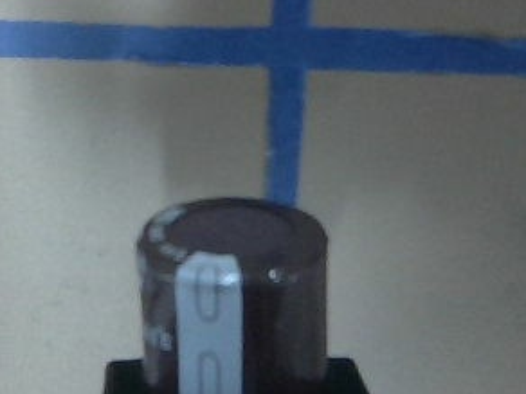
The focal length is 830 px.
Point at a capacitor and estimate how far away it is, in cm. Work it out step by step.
Position in the image: (233, 270)
Endpoints: (144, 370), (324, 369)
Span in pixels = √((324 - 144)² + (370 - 369)²) = 180 px
Physical span ≈ 2.9 cm
Depth = focal length × physical span / span in pixels = 830 × 2.9 / 180 = 13.4 cm
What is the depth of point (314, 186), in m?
0.218
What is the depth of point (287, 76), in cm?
21.1
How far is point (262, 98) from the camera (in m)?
0.213
